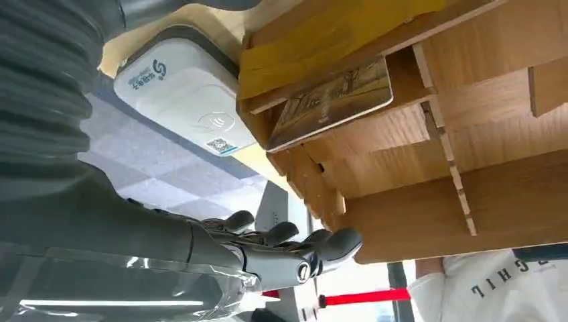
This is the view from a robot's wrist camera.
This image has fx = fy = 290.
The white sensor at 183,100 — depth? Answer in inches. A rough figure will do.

9 inches

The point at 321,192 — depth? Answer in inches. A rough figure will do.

10 inches

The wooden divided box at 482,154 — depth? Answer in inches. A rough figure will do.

9 inches

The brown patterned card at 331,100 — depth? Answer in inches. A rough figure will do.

5 inches

